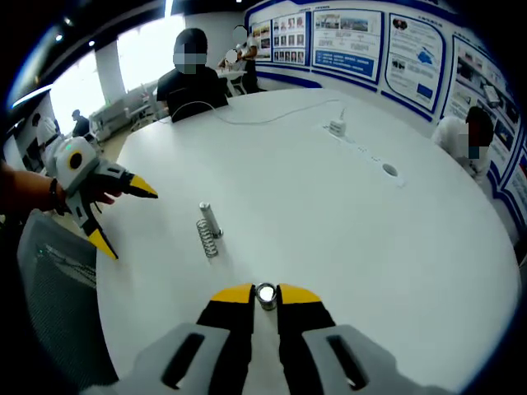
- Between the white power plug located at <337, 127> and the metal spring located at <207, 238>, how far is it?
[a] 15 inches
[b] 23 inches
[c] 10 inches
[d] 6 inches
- a
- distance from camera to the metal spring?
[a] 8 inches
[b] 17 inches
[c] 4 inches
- a
